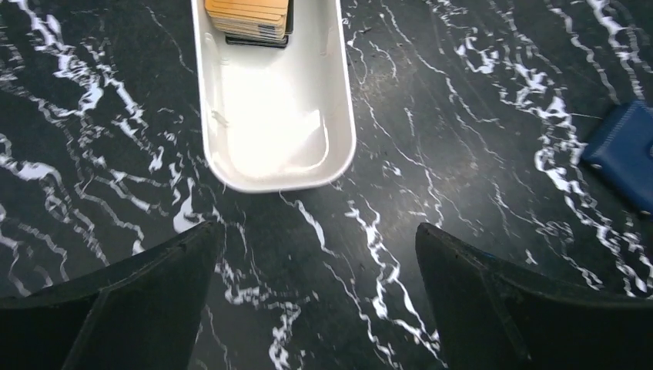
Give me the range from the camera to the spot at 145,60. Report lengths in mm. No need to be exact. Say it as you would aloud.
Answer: Two hundred ninety-one millimetres.
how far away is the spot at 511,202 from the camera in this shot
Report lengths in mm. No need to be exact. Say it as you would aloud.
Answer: Three hundred twenty-seven millimetres.
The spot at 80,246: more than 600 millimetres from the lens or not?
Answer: No.
